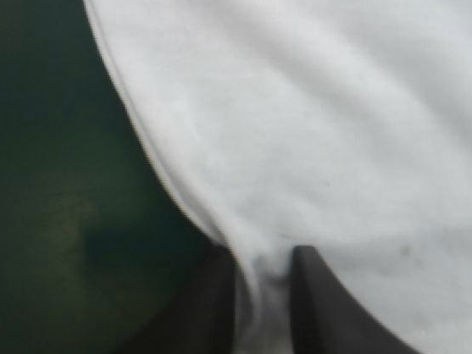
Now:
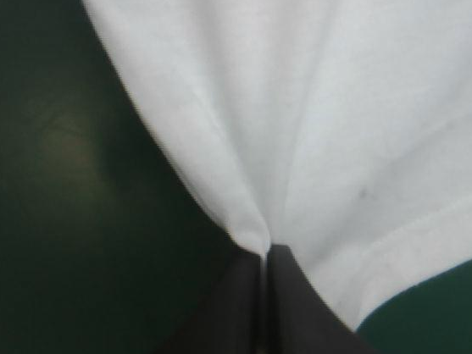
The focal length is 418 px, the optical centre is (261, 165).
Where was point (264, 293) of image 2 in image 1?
on the gripper
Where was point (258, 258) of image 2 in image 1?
on the gripper
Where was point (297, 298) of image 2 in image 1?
on the gripper
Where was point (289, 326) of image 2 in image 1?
on the gripper
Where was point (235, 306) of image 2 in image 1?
on the gripper
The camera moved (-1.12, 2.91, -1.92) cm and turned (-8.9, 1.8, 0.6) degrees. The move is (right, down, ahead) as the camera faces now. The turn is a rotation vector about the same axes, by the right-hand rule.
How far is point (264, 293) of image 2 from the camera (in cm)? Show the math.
Match in image 1: it moves with the camera, so can't triangulate
Depth by eye ≈ 11.0 cm
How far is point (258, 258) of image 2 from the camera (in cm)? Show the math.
Match in image 1: it moves with the camera, so can't triangulate
Depth by eye ≈ 10.6 cm
